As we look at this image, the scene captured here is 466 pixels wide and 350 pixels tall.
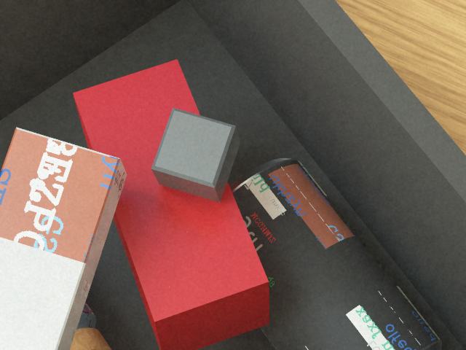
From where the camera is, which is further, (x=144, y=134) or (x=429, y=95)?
(x=429, y=95)

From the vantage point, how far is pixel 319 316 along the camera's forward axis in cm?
57.1

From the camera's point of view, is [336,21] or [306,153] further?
[306,153]

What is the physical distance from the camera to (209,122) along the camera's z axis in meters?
0.521

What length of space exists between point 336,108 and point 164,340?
0.130m

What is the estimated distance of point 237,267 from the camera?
0.526m

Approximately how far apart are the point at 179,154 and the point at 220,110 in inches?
6.32

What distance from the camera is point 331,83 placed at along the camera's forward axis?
0.541 m

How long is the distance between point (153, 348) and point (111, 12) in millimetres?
180

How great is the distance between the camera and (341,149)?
1.963 ft

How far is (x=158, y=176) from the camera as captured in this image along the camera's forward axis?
52.9cm

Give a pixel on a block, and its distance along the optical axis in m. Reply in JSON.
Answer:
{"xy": [170, 227], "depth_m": 0.536}

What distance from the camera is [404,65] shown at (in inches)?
26.83

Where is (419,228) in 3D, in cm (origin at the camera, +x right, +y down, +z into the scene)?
(8.5, 2.4, 56.1)

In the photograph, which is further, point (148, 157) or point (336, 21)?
point (148, 157)

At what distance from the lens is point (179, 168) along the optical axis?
1.695ft

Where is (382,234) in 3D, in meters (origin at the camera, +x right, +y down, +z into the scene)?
(0.076, 0.030, 0.629)

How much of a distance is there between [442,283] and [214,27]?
0.197 metres
